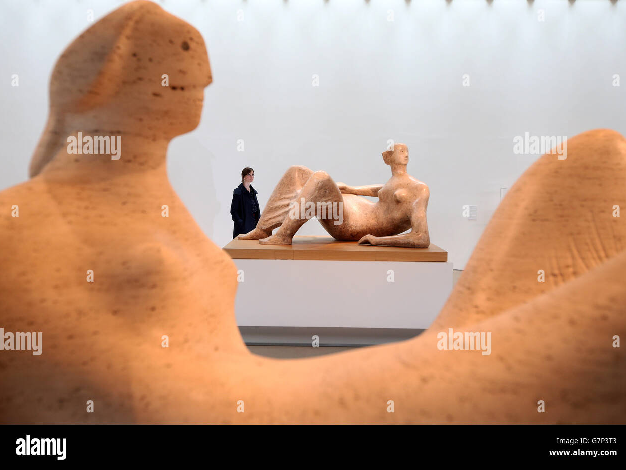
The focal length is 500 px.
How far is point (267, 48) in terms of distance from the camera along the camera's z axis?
6027 millimetres

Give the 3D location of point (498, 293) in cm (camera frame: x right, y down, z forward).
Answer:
(31, 10, 84)

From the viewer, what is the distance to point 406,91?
20.0 ft

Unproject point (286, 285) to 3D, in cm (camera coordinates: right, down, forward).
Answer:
(-18, 34, 347)

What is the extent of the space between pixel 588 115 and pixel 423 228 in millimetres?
3914

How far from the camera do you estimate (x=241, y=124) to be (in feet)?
19.9

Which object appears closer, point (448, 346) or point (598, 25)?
point (448, 346)

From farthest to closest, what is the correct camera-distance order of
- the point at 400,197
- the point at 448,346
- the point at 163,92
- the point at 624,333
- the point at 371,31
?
the point at 371,31 → the point at 400,197 → the point at 163,92 → the point at 448,346 → the point at 624,333

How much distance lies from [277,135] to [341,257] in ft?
10.1

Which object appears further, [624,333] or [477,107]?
[477,107]

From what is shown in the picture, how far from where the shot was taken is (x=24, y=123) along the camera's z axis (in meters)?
6.16

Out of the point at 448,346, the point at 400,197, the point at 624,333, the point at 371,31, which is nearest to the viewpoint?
the point at 624,333

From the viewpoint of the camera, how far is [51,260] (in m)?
0.58

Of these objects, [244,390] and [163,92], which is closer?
[244,390]

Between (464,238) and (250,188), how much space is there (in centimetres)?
285

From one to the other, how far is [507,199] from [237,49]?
568 centimetres

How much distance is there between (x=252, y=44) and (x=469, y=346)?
19.8 ft

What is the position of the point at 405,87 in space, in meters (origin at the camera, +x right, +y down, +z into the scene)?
(1.11, -1.78, 6.09)

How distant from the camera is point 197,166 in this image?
611 cm

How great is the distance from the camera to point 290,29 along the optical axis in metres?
6.03

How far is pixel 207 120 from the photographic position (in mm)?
6075

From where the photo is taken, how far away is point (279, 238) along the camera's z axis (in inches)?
142

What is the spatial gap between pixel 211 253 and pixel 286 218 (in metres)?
2.84
